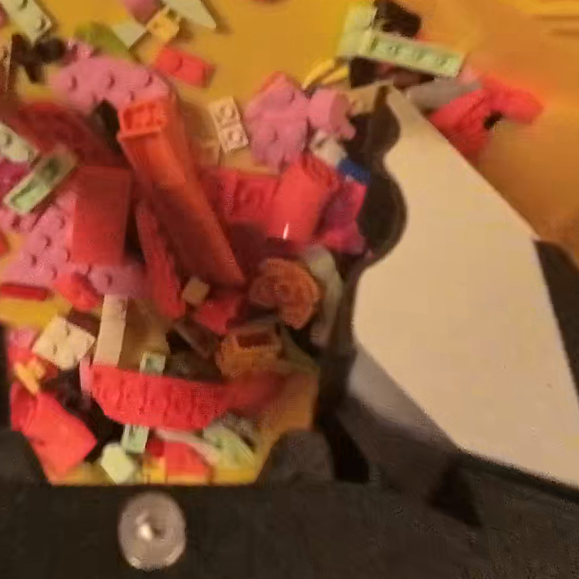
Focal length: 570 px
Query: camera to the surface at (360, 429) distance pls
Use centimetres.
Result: 8.3 cm.
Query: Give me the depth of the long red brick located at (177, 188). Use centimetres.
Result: 16.3 cm.
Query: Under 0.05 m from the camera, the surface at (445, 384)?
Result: No.
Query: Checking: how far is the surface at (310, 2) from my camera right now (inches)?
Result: 6.4 in.
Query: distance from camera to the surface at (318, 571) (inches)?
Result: 2.2 in.
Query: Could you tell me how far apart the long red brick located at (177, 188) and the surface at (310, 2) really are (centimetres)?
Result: 6.9 cm.
